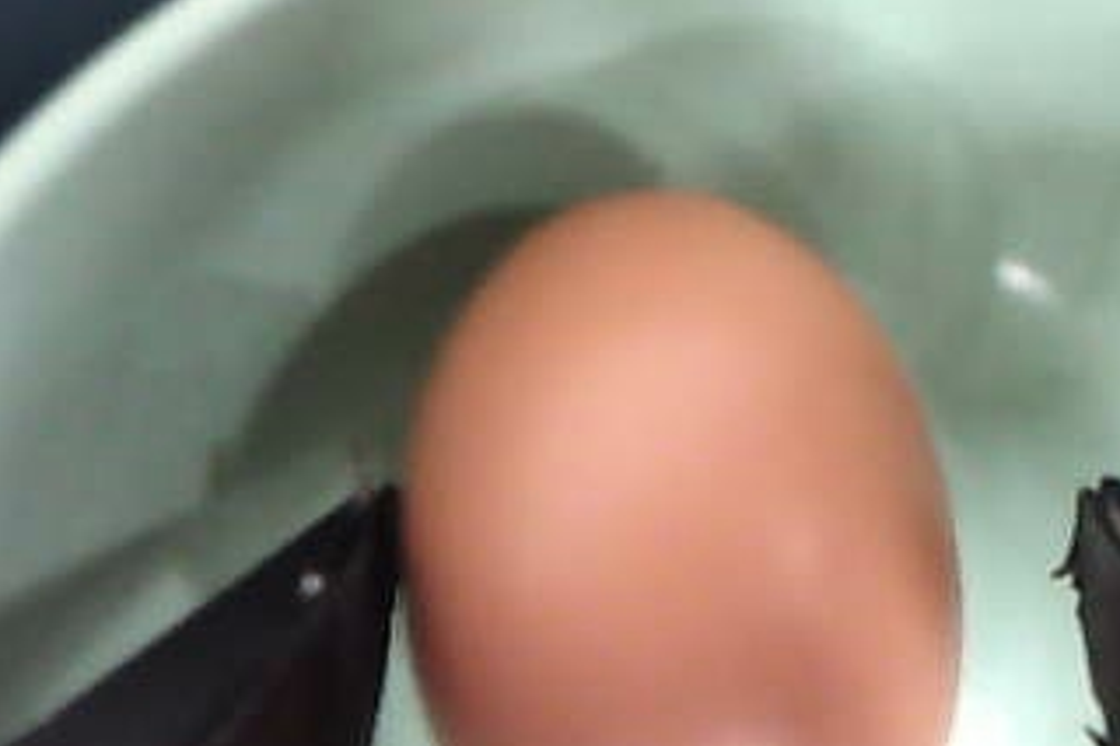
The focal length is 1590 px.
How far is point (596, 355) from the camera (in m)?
0.11
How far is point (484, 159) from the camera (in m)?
0.14
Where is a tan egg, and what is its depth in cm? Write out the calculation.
Pixel: (684, 583)
Edge pixels: (411, 584), (953, 584)
Span in the image = 953 − 411 = 542 px
Physical span ≈ 3.9 cm
Distance from the camera = focal length × physical span / span in the image = 1590 × 3.9 / 542 = 11.4 cm
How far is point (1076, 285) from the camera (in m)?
0.15
